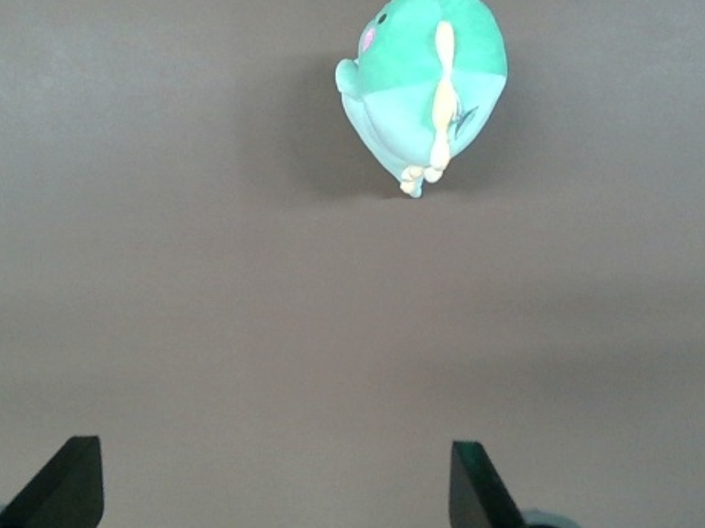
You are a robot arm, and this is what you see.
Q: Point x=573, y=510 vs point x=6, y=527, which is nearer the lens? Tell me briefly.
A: Point x=6, y=527 is nearer.
